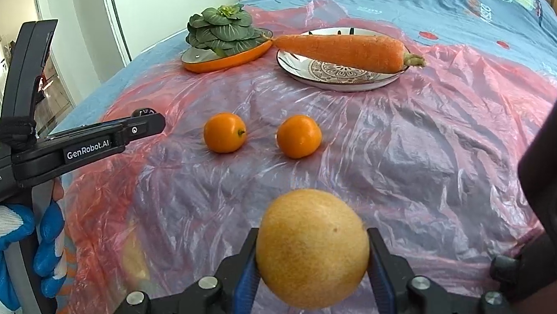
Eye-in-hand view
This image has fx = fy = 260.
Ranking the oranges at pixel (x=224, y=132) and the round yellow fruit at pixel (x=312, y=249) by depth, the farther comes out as the oranges.
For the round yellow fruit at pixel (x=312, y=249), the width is 5 cm.
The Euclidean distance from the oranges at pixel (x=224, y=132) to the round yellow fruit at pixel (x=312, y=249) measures 17 cm.
